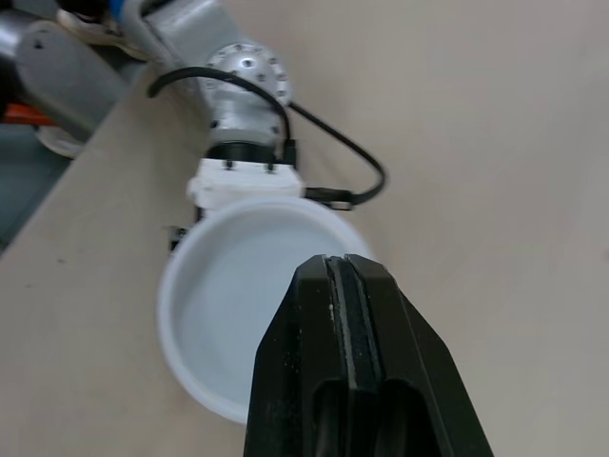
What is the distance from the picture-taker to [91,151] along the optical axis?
254mm

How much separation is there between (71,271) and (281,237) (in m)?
0.185

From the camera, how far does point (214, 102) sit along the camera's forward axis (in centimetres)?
22.8

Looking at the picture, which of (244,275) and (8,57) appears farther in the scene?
(8,57)

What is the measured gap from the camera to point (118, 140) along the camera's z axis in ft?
0.855

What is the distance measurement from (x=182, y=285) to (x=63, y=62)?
1.295 ft

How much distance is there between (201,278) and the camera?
0.380 feet

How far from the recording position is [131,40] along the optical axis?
0.245m

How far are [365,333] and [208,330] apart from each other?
6.5 centimetres

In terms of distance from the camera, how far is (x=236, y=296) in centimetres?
11.5

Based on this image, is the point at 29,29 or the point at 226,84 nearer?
the point at 226,84

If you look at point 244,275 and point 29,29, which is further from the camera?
point 29,29

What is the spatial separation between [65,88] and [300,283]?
450mm

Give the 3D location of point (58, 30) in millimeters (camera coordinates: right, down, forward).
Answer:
(-246, -198, 359)

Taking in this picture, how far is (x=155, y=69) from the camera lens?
28.2cm

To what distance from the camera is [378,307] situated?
6.8 cm

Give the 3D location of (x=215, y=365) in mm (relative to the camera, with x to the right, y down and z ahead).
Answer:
(-27, 40, 109)

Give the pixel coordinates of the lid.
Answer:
[242, 296]
